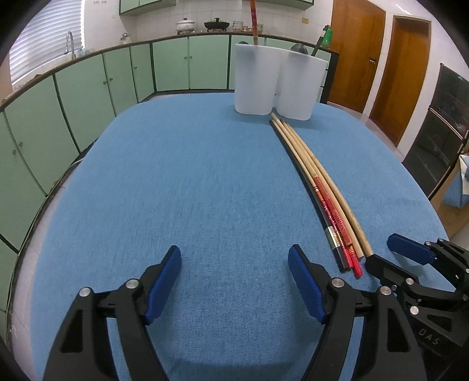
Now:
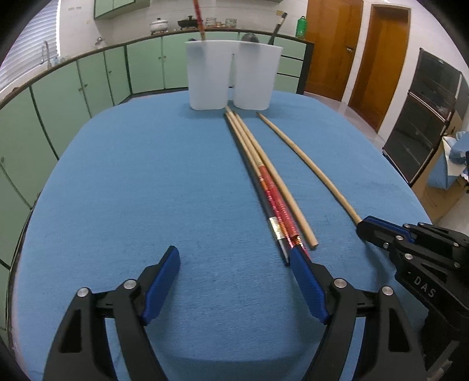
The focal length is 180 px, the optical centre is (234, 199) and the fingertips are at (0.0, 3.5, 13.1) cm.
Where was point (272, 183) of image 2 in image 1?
[328, 194]
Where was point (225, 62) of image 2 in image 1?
[274, 70]
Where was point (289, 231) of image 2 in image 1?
[344, 239]
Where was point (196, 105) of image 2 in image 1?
[241, 109]
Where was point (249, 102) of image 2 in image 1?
[293, 111]
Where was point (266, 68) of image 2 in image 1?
[312, 79]
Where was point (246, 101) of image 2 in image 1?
[290, 110]
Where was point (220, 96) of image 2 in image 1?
[266, 103]
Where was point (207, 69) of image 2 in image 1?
[257, 75]
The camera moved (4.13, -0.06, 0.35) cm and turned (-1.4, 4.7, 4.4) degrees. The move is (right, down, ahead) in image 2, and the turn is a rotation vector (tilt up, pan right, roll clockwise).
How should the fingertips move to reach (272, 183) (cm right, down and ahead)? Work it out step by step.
In image 1: (328, 194)
Lens distortion: too large to triangulate
Estimated depth ≈ 16.4 cm
Right of the camera = (x − centre x) × depth / focal length = (272 − 234) × 16.4 / 180 = 3.5 cm
Down from the camera = (y − centre y) × depth / focal length = (183 − 199) × 16.4 / 180 = -1.5 cm
Offset = (right, down, depth) − fingertips = (3.5, -1.5, 16.4) − (0.0, 3.5, 13.1) = (3.5, -5.0, 3.3) cm
Between the fingers? no
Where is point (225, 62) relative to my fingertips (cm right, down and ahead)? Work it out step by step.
In image 1: (274, 70)
Lens distortion: too large to triangulate
Estimated depth ≈ 21.3 cm
Right of the camera ≈ -1.3 cm
Down from the camera ≈ -20.5 cm
Offset = (right, down, depth) − fingertips = (-1.3, -20.5, 21.3) − (0.0, 3.5, 13.1) = (-1.3, -24.0, 8.2) cm
Between the fingers? no
